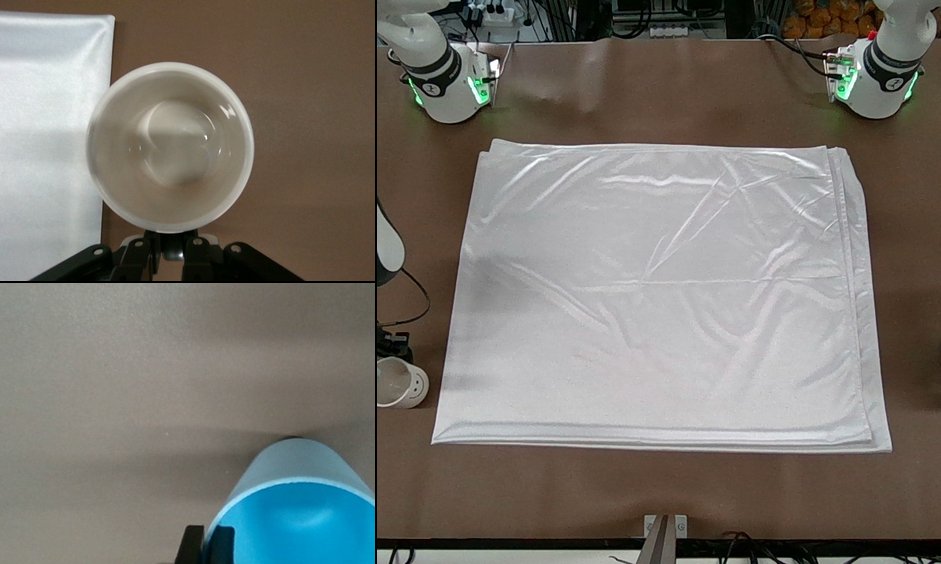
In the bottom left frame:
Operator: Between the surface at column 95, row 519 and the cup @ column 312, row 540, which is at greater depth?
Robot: surface at column 95, row 519
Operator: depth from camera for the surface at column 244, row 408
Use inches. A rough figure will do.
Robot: 8
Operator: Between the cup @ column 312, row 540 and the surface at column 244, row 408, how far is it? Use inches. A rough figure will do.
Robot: 3
